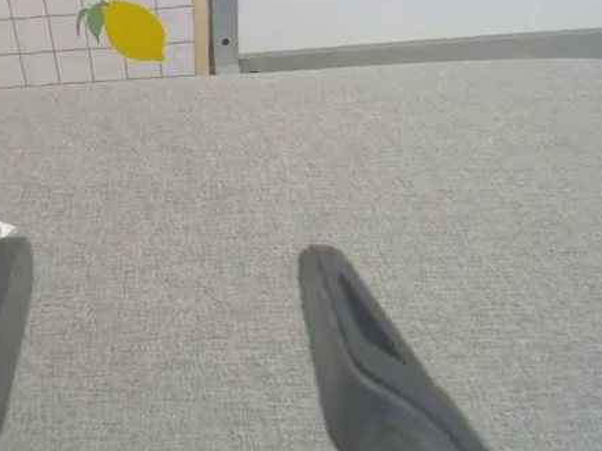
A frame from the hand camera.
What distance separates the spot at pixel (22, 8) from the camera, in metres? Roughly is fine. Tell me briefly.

The z-distance from the camera to the spot at pixel (22, 8) is 0.73 m.

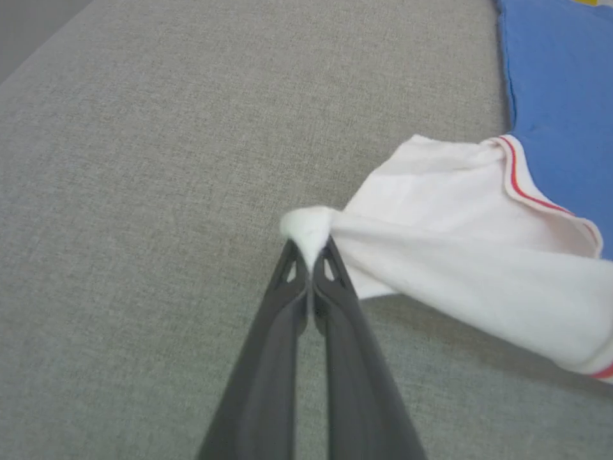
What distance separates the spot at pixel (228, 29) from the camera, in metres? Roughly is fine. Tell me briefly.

The z-distance from the camera to the spot at pixel (228, 29) is 0.21 m.

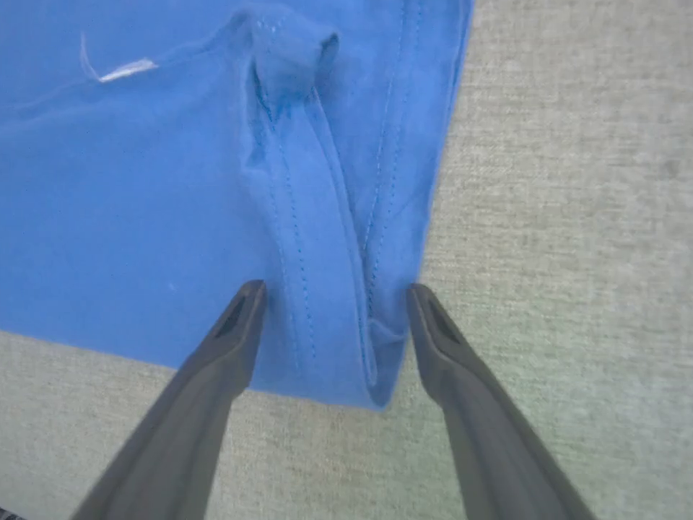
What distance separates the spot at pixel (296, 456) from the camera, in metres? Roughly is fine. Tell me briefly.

The z-distance from the camera to the spot at pixel (296, 456) is 0.11 m.

